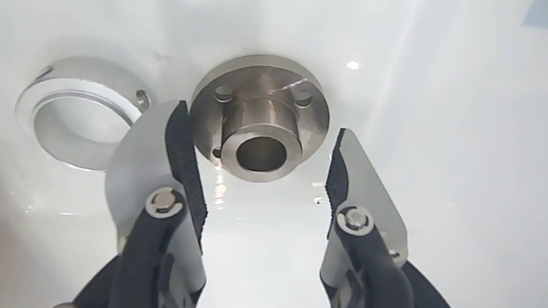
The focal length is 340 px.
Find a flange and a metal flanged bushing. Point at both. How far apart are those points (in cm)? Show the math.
Flange: pixel (71, 99), depth ≈ 12.6 cm
Metal flanged bushing: pixel (260, 114), depth ≈ 11.5 cm
Offset across the image ≈ 7.3 cm
Depth offset = 12.6 − 11.5 = 1.1 cm
Total distance = √(offset across the image² + depth offset²) = √(7.3² + 1.1²) = 7.4 cm
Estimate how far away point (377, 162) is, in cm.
16.2
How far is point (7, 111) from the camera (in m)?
0.131
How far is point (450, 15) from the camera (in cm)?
11.5
